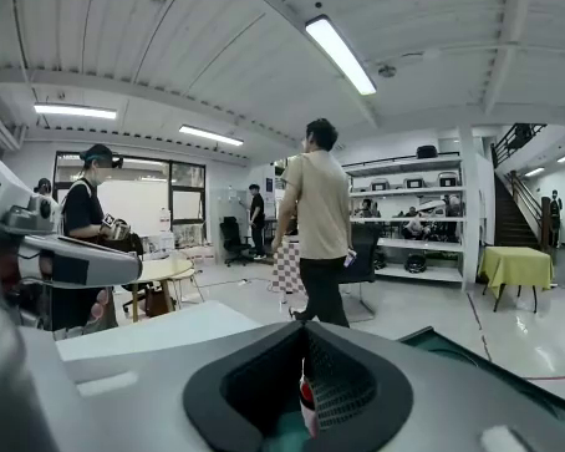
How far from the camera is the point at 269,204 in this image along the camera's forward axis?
605.2 centimetres

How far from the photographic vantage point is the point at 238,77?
7.137ft

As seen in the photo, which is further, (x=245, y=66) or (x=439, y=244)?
(x=439, y=244)

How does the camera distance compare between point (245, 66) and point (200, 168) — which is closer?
point (245, 66)

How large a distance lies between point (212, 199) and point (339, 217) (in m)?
4.20

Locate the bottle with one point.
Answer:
(306,396)

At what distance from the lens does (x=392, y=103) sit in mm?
2485

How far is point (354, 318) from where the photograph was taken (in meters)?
1.75

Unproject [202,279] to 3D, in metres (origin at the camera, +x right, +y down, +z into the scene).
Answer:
(-1.498, 0.972, 3.337)

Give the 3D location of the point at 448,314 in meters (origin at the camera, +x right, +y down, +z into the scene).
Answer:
(1.758, 0.948, 1.443)

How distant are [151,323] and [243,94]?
309.3 centimetres

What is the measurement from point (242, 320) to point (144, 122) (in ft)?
13.97

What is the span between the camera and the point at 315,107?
290.6 centimetres

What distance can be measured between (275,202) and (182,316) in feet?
19.34

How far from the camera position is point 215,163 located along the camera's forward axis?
514.7 cm

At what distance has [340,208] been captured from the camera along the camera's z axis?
3.751ft

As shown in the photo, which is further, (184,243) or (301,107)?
(184,243)

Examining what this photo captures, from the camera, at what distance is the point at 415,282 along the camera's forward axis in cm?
245.9
